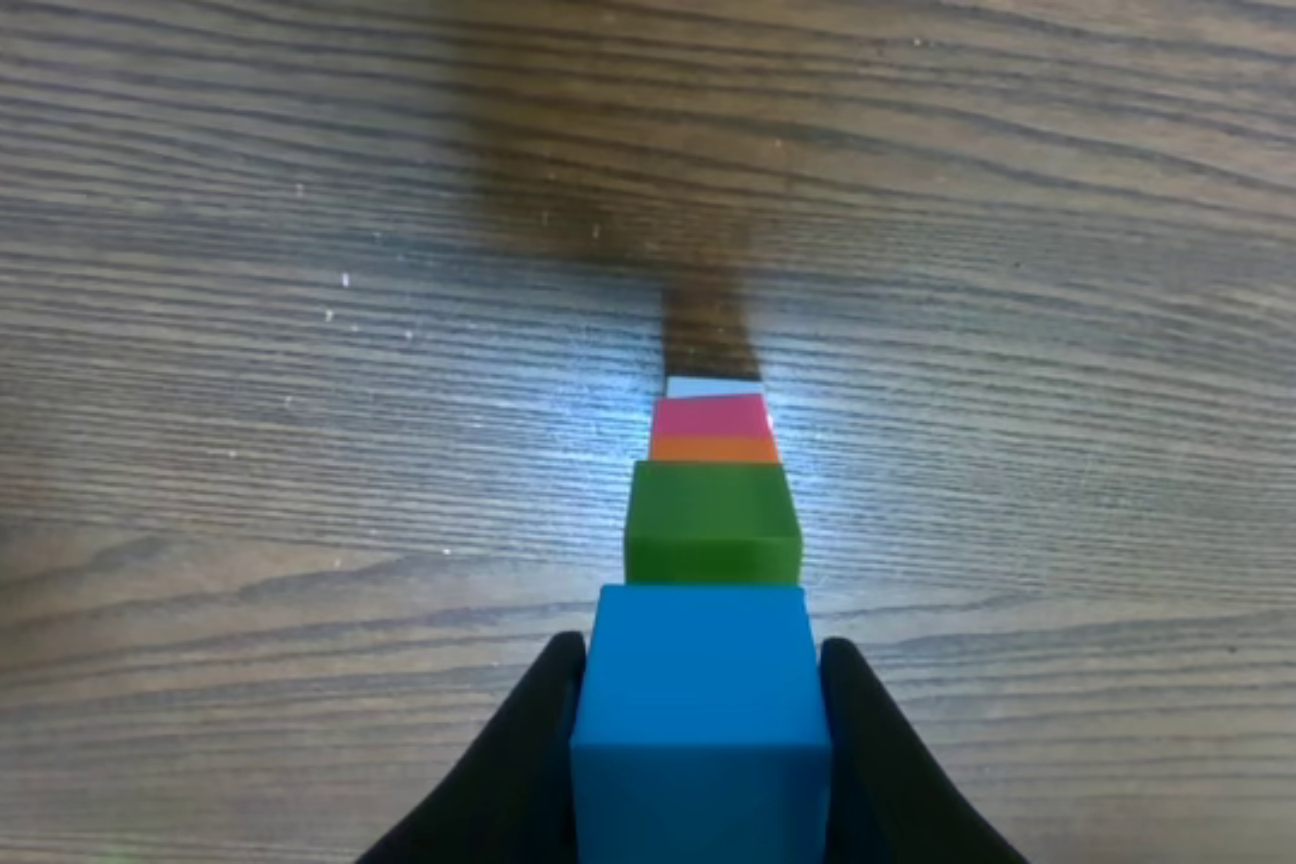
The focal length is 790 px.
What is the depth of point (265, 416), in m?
0.214
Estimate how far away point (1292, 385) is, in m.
0.216
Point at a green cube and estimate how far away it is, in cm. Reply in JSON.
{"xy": [714, 536], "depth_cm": 11.6}
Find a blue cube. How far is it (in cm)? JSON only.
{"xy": [704, 728], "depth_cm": 8.1}
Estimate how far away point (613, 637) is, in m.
0.093
